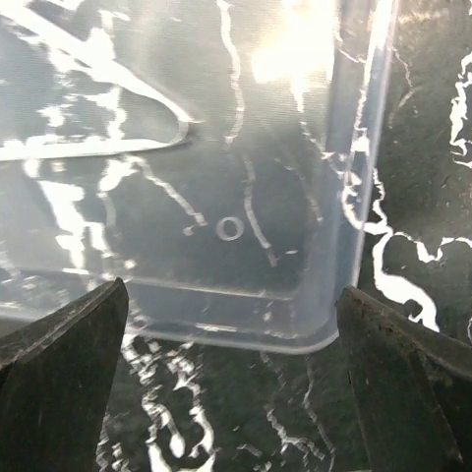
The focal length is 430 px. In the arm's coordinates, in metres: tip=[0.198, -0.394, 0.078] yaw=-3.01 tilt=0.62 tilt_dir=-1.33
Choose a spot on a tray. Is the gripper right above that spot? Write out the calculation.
Tray: pixel (121, 197)
Where the gripper would land: (241, 250)
Gap right in the picture: about -0.057 m
Gap up in the picture: about 0.025 m
Picture right, in the arm's axes = (cos(yaw), sin(yaw)) = (cos(-3.01), sin(-3.01)) = (-0.991, -0.131)
Picture up, in the arm's axes = (-sin(yaw), cos(yaw)) = (0.131, -0.991)
Move = gap right * picture right + gap up * picture up = -0.057 * (-0.991, -0.131) + 0.025 * (0.131, -0.991) = (0.060, -0.017) m
Target = tip + move = (0.198, -0.394) + (0.060, -0.017) = (0.258, -0.411) m
Distance to move = sqrt(0.060^2 + (-0.017)^2) = 0.062 m
Lined up (within 0.02 m)? 0.062 >= 0.02, so no
